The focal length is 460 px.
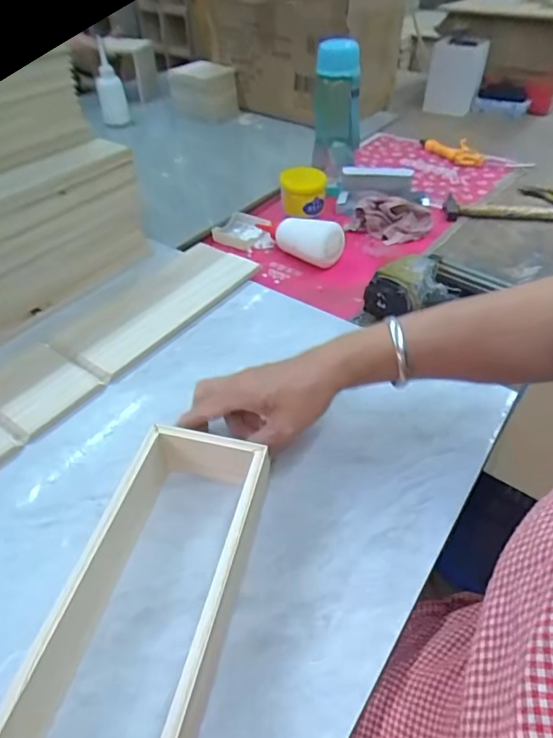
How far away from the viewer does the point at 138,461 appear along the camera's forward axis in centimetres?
37.5

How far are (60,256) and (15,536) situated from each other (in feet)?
1.210

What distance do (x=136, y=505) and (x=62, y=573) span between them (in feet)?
0.254

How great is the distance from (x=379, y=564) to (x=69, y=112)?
2.138 feet

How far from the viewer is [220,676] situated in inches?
12.04

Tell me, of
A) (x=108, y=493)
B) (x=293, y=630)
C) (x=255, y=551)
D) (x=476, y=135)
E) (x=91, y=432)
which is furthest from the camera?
(x=476, y=135)

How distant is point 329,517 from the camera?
1.277 feet

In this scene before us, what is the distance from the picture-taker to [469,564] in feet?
2.520

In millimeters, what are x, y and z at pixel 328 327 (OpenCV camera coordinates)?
(64, -51, 566)

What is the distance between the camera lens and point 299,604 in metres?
0.340

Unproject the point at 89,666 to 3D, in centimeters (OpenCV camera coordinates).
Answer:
(-12.7, 20.2, 31.3)

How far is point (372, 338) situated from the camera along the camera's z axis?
0.382m

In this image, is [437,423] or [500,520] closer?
[437,423]

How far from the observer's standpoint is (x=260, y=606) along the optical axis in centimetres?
33.8

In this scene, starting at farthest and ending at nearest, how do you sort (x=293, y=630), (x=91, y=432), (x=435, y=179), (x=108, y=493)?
(x=435, y=179)
(x=91, y=432)
(x=108, y=493)
(x=293, y=630)

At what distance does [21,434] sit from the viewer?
44.7 centimetres

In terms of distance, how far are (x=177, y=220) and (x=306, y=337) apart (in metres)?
0.469

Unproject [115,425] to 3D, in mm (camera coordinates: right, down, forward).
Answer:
(-160, 56, 457)

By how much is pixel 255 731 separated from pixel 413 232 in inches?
26.33

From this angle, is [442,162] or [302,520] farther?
[442,162]

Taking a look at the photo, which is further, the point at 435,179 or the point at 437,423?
the point at 435,179

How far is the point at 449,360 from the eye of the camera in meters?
0.375

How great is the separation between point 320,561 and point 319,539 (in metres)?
0.018
